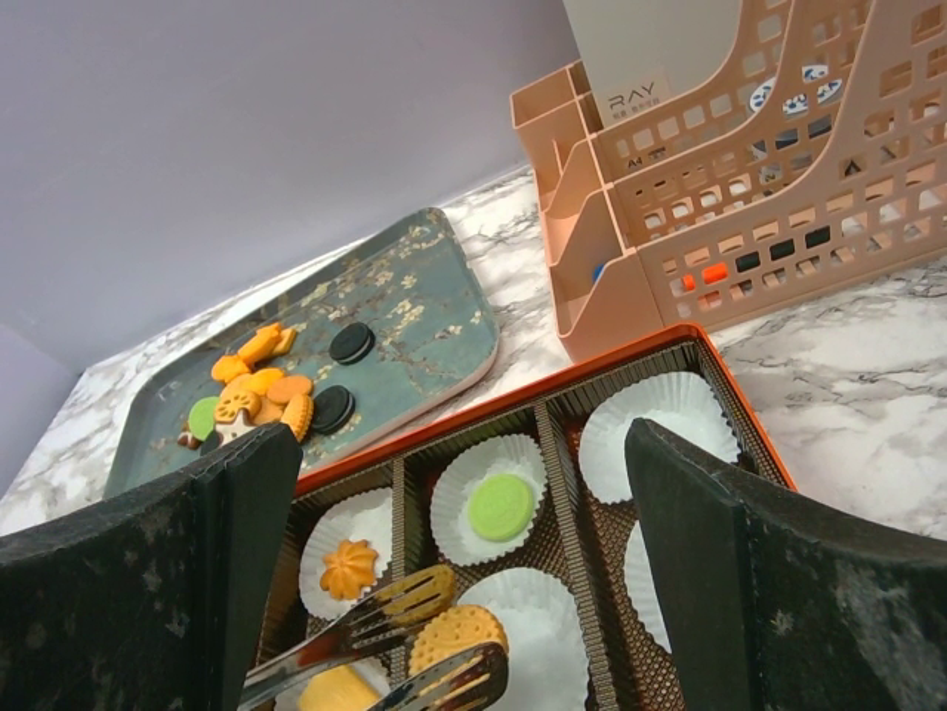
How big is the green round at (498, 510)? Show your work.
Physical span ≈ 4.5 cm
Opposite edges: (476, 533), (526, 482)
Apparent span = √((526 − 476)² + (533 − 482)²) = 71 px
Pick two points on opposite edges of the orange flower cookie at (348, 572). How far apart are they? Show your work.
Physical span ≈ 3.6 cm
Opposite edges: (347, 598), (350, 542)
Apparent span = √((350 − 347)² + (598 − 542)²) = 56 px
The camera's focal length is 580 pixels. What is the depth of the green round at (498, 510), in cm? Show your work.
Distance from the camera = focal length × physical span ÷ apparent span = 580 × 4.5 ÷ 71 = 36.8 cm
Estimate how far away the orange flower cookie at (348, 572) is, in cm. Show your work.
Distance from the camera = focal length × physical span ÷ apparent span = 580 × 3.6 ÷ 56 = 37.3 cm
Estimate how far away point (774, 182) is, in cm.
40.7
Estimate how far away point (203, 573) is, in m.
0.101
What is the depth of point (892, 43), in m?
0.269
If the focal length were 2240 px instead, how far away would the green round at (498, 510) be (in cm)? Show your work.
Distance from the camera = focal length × physical span ÷ apparent span = 2240 × 4.5 ÷ 71 = 142.0 cm
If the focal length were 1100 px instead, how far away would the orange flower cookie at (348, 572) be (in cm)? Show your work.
Distance from the camera = focal length × physical span ÷ apparent span = 1100 × 3.6 ÷ 56 = 70.7 cm
